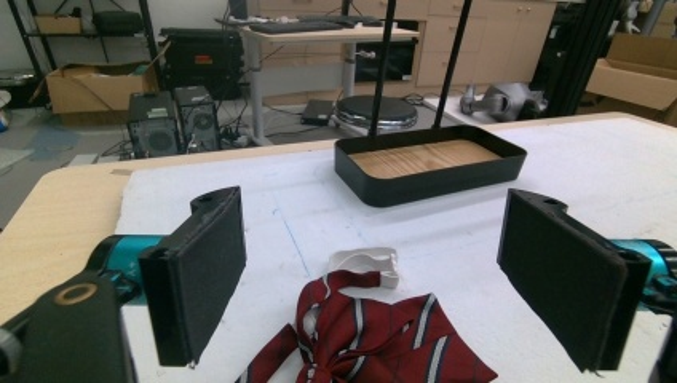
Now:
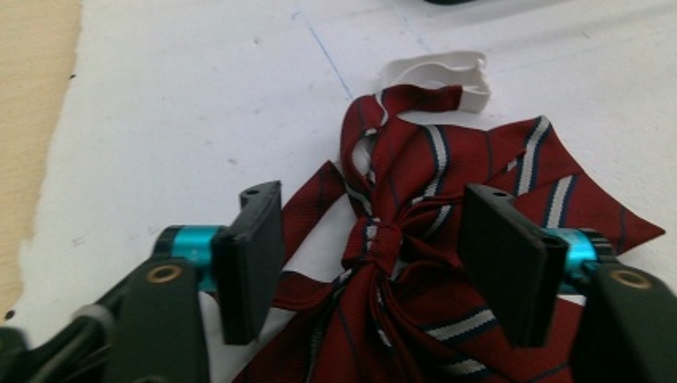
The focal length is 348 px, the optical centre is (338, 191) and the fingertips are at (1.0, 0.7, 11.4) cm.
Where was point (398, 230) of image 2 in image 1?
[328, 373]
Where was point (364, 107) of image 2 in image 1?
[313, 287]
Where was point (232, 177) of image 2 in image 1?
[221, 333]
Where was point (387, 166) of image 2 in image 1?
[326, 328]
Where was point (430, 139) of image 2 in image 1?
[354, 310]
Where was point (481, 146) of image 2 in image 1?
[386, 315]
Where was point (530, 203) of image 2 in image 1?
[420, 355]
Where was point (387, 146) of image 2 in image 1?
[328, 312]
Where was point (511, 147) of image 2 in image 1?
[404, 316]
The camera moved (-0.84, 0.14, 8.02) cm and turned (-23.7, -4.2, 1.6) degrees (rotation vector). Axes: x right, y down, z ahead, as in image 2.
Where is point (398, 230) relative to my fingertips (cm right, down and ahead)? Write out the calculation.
Same point in image 1: (328, 373)
Lens distortion: small
With the camera's turn undone = (328, 373) rotated by (23.7, 4.2, -1.6) degrees = (356, 215)
Shift in x = 356 - 398 = -42 px
Pixels from centre = 356 - 338 = 18 px
Depth = (focal length * move right - pixels from centre * move ahead) / shift = (348 * (-0.84) - 18 * 8.02) / (-42) = (-292.32 - 144.36) / (-42) = -436.68 / (-42) = 10.4 cm
Right of the camera = (x - centre x) * depth / focal length = (398 - 338) * 10.4 / 348 = 1.8 cm
Down from the camera = (y - centre y) * depth / focal length = (230 - 191) * 10.4 / 348 = 1.2 cm
From the fingertips = (right, down, depth) - fingertips = (1.8, 1.2, 10.4) - (1.0, 0.7, 11.4) = (0.8, 0.5, -1.0) cm
If I closed now, would that point be between the fingertips? yes
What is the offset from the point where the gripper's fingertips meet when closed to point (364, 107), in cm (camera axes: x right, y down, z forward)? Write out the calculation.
Same point in image 1: (313, 287)
Lens distortion: small
With the camera's turn undone = (313, 287) rotated by (23.7, 4.2, -1.6) degrees = (340, 141)
Shift in y = 141 - 107 = 34 px
Pixels from centre = 141 - 191 = -50 px
Depth = (focal length * move down - pixels from centre * move ahead) / shift = (348 * 0.14 - (-50) * 8.02) / 34 = (48.72 - (-401)) / 34 = 449.72 / 34 = 13.2 cm
Right of the camera = (x - centre x) * depth / focal length = (364 - 338) * 13.2 / 348 = 1.0 cm
Down from the camera = (y - centre y) * depth / focal length = (107 - 191) * 13.2 / 348 = -3.2 cm
From the fingertips = (right, down, depth) - fingertips = (1.0, -3.2, 13.2) - (1.0, 0.7, 11.4) = (0.0, -3.9, 1.8) cm
If I closed now, would that point be between the fingertips? no
